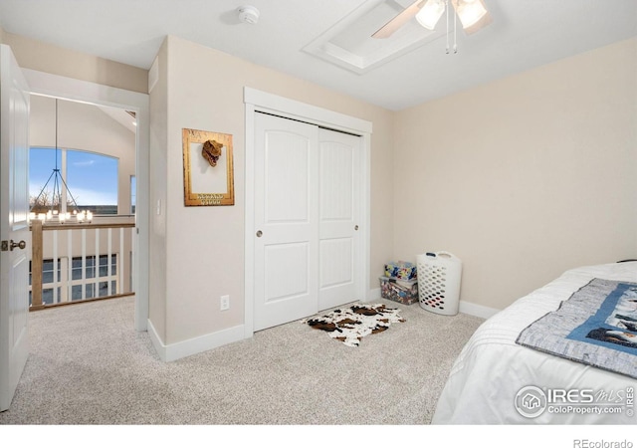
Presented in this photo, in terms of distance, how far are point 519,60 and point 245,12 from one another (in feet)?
7.30

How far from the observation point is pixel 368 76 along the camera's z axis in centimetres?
280

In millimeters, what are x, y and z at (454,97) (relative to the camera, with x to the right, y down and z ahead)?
(1466, -1370, 3188)

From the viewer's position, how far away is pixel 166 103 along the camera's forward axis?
7.06 feet

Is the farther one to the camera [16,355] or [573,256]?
[573,256]

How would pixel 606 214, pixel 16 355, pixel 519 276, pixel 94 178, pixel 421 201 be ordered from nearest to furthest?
pixel 16 355 → pixel 606 214 → pixel 519 276 → pixel 421 201 → pixel 94 178

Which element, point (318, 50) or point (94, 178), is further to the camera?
point (94, 178)

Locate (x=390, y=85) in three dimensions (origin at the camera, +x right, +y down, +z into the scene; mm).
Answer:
(729, -1403, 2984)

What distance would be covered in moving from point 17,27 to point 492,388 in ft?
11.0

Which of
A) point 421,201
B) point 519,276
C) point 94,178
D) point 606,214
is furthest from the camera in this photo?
point 94,178

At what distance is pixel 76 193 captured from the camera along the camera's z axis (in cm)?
601

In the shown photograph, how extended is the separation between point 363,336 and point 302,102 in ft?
7.38

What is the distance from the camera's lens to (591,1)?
1.77 meters

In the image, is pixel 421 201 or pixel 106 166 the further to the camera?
pixel 106 166

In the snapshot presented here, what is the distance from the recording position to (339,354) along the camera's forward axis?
2.23m

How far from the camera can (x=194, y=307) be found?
227cm

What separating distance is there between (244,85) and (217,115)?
389 mm

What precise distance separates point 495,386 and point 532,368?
12 cm

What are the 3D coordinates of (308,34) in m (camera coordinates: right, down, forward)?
(-0.08, -1.37, 2.13)

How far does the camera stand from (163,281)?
220cm

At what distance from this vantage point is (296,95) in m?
2.84

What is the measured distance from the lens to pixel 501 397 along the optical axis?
0.88 meters

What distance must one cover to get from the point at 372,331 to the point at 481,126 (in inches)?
90.1
